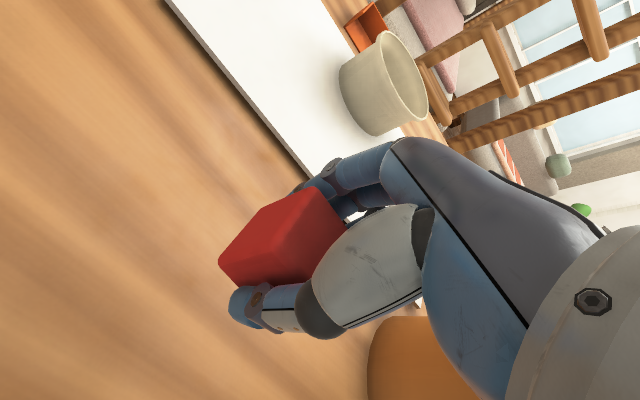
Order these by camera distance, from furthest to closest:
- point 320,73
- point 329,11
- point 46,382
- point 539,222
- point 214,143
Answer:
1. point 329,11
2. point 320,73
3. point 214,143
4. point 46,382
5. point 539,222

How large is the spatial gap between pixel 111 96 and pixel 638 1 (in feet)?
14.316

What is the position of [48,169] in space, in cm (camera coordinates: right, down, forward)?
(-13.2, -1.5, 15.6)

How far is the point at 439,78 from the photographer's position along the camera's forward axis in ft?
6.079

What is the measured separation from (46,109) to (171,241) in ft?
0.297

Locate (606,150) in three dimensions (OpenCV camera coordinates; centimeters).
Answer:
(323.4, -55.9, 364.0)

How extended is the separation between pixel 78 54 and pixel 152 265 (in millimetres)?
125

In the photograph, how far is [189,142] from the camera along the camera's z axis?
21.8cm

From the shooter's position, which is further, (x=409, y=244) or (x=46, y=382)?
(x=46, y=382)

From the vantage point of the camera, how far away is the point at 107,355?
0.154 m

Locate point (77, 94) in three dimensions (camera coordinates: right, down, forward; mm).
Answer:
(-132, -57, 175)

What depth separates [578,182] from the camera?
3911 millimetres

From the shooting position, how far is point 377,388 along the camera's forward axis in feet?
0.906

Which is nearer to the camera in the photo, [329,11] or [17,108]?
[17,108]

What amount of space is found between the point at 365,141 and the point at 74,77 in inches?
11.01

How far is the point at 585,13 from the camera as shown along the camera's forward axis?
3.765ft

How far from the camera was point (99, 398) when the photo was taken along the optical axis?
0.147 meters

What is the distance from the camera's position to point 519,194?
0.072 m

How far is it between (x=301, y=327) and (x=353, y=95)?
0.311 m

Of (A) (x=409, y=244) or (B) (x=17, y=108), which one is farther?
(B) (x=17, y=108)

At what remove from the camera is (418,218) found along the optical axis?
3.19 inches

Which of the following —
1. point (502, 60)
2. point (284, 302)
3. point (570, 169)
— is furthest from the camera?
point (570, 169)

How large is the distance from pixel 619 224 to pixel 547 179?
1326 millimetres
